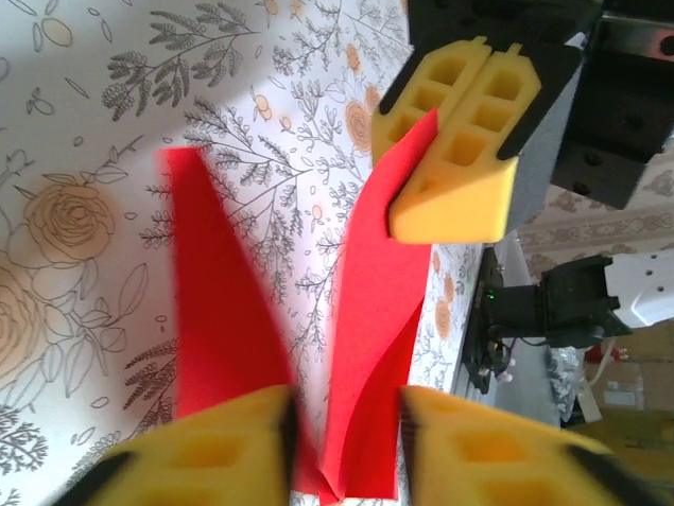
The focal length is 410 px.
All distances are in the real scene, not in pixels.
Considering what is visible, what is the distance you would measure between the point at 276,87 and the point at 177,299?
136 mm

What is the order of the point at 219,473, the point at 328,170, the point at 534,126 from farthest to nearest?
1. the point at 328,170
2. the point at 534,126
3. the point at 219,473

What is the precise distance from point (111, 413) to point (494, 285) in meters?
0.488

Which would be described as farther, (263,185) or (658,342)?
(658,342)

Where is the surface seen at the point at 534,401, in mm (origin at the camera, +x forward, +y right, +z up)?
(717, 347, -261)

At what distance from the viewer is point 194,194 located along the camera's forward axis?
0.180 meters

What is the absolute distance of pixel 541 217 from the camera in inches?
29.42

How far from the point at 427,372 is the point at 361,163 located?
0.187 meters

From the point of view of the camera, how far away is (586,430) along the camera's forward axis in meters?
1.283

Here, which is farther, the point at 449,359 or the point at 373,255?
the point at 449,359

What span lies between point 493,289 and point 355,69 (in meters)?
0.319

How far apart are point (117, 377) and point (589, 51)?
0.189m

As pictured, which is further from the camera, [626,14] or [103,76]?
[103,76]

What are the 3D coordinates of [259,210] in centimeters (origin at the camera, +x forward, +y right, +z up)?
(21.2, -4.0, 2.2)

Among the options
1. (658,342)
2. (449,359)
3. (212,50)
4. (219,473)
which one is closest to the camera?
(219,473)

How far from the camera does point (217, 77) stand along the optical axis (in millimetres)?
199

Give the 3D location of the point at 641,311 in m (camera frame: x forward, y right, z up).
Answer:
(0.384, 0.288, -0.055)

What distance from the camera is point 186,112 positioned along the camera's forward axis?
181 mm

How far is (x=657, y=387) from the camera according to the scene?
1.200m

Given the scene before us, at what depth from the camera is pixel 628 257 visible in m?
0.408

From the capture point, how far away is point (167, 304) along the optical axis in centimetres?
16.2

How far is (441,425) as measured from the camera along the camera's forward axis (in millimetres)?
70

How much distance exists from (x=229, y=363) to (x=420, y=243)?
10.4 centimetres
